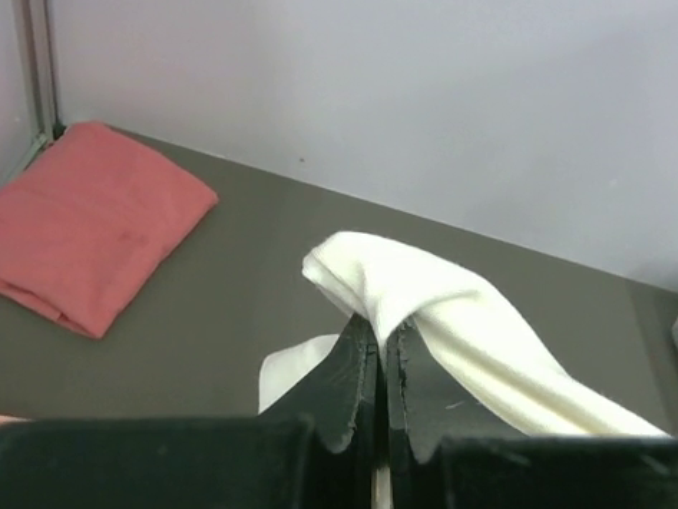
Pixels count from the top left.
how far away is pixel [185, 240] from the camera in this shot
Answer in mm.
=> The depth is 714 mm.
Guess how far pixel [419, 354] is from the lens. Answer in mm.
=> That's 107 mm.
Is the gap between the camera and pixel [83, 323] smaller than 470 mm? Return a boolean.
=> false
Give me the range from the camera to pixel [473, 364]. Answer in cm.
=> I'd estimate 13.2 cm.
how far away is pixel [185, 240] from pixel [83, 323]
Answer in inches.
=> Around 6.6 in, point to point.
